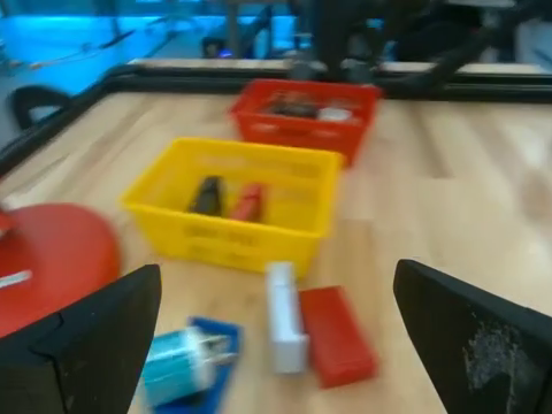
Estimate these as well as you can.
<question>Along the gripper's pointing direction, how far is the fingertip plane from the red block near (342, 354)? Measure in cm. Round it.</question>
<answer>Around 8 cm.</answer>
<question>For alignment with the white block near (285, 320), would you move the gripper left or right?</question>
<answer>Right.</answer>
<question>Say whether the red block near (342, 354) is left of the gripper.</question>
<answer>No.</answer>
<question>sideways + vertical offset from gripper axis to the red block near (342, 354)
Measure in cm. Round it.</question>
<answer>4 cm to the right; 10 cm down.</answer>
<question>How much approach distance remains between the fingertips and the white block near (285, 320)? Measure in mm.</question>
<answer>Around 85 mm.</answer>
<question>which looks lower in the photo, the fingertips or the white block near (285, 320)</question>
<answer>The white block near (285, 320).</answer>
